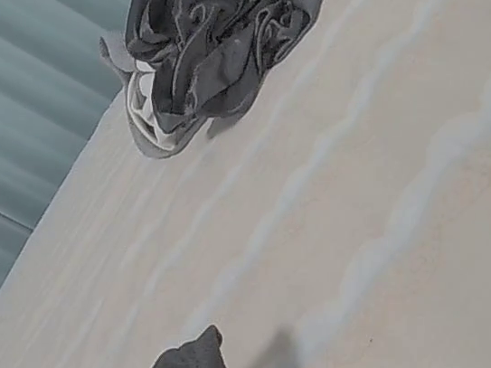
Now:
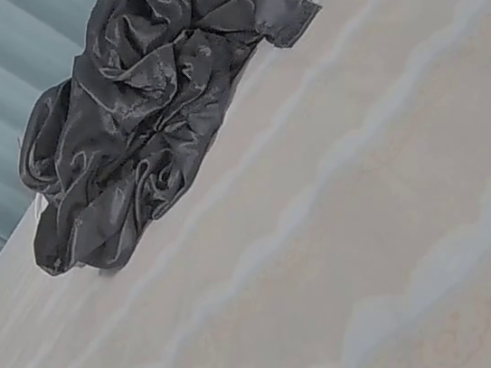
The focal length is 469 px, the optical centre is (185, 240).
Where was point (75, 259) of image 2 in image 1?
[198, 105]
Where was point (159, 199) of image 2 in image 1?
[283, 39]
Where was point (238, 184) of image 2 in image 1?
out of view
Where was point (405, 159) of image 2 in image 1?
out of view
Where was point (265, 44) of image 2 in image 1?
out of view
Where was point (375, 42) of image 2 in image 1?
out of view
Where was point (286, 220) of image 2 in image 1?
out of view
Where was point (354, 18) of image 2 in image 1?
out of view
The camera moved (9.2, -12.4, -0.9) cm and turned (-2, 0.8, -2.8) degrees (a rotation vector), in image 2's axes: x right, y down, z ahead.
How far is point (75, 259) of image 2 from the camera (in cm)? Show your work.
In image 1: (198, 105)
Lens distortion: small
With the camera's turn undone = (198, 105) rotated by (2, -0.8, 2.8) degrees = (199, 88)
Parallax in y = 88 - 259 = -171 px
Pixels from centre = 88 - 240 = -152 px
Depth = (focal length * move down - pixels from centre * move ahead) / parallax = (469 * (-12.4) - (-152) * (-0.9)) / (-171) = (-5815.6 - 136.8) / (-171) = -5952.4 / (-171) = 34.8 cm
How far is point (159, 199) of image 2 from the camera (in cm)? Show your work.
In image 1: (283, 39)
Lens distortion: too large to triangulate
Depth ~ 32.8 cm
